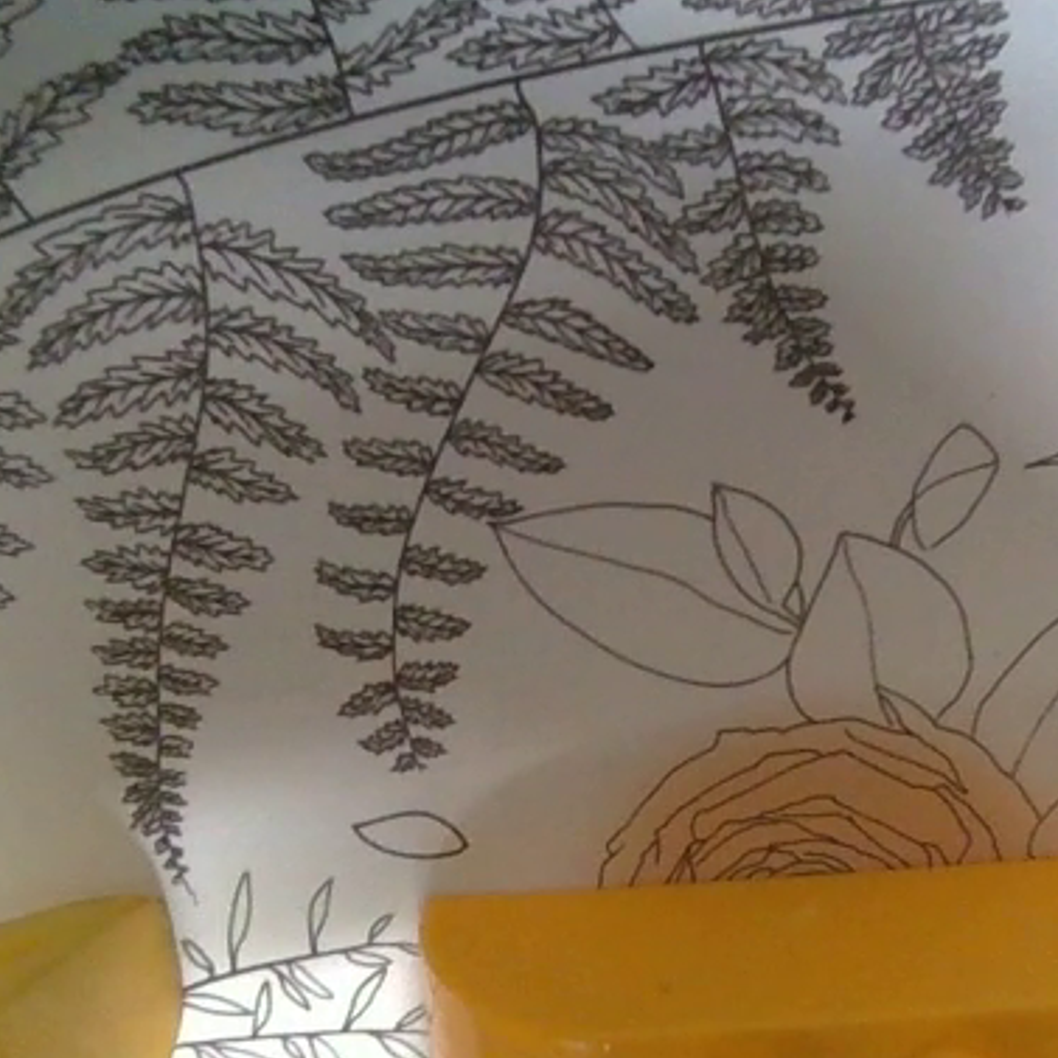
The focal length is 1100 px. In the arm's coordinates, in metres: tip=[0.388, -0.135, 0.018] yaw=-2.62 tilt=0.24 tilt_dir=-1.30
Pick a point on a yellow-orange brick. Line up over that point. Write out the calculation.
Yellow-orange brick: pixel (826, 1014)
Going straight down, the gripper lands at: (673, 937)
Error right in the picture ≈ 0.010 m
Error up in the picture ≈ 0.005 m (measured parallel to the ground, though from here the point appears below the landing spot)
Picture right, in the arm's axes = (cos(yaw), sin(yaw)) = (cos(-2.62), sin(-2.62)) = (-0.867, -0.498)
Picture up, in the arm's axes = (-sin(yaw), cos(yaw)) = (0.498, -0.867)
Move = error right · picture right + error up · picture up = 0.010 · (-0.867, -0.498) + 0.005 · (0.498, -0.867) = (-0.006, -0.009) m
Target = tip + move = (0.388, -0.135) + (-0.006, -0.009) = (0.382, -0.144) m
Length of the move = √((-0.006)² + (-0.009)²) = 0.011 m
Lined up already (within 0.02 m)? 0.011 < 0.02, so yes
